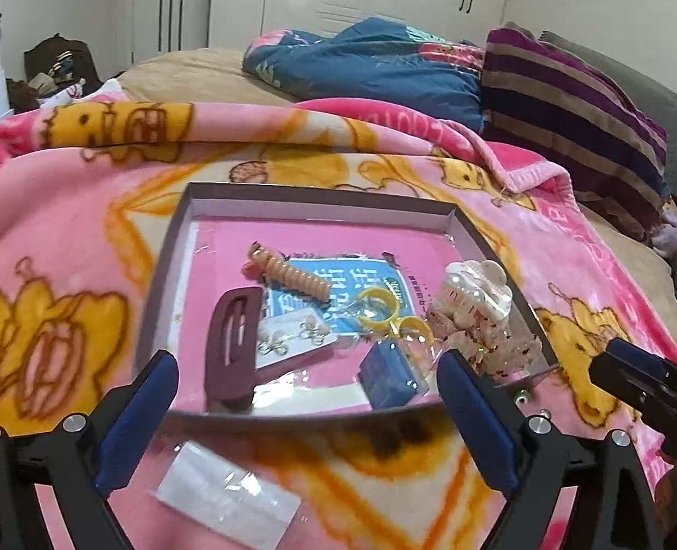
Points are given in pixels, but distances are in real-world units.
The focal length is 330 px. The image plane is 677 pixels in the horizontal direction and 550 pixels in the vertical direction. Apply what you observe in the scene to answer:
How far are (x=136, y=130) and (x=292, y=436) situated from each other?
388 mm

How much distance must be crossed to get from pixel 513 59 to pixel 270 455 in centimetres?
78.0

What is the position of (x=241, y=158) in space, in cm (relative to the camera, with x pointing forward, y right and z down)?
(42.1, -13.0, -15.9)

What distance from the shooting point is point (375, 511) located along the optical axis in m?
0.164

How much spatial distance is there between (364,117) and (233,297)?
1.376ft

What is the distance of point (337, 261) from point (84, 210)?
0.918 ft

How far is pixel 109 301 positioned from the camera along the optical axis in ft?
0.725

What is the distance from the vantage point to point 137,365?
0.519 feet

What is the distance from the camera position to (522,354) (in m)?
0.211

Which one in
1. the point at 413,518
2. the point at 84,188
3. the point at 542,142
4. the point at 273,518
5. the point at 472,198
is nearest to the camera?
the point at 273,518

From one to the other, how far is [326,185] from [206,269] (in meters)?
0.206

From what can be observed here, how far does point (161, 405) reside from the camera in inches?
3.48

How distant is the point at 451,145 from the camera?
54.7 centimetres

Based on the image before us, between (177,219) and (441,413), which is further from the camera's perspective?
(177,219)

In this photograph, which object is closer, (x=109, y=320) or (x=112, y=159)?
(x=109, y=320)

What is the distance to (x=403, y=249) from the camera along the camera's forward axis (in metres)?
0.353

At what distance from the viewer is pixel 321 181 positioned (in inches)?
16.56

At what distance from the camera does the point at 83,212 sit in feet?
0.914

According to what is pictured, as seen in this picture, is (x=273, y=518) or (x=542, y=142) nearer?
(x=273, y=518)

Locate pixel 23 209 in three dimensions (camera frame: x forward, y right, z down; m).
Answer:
(0.233, -0.336, -0.069)

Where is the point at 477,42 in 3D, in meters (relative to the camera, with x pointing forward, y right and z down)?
(2.212, 1.277, -1.999)

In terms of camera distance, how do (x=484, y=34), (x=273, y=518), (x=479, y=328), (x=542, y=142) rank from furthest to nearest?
(x=484, y=34) → (x=542, y=142) → (x=479, y=328) → (x=273, y=518)

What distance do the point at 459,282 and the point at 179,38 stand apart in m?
3.262
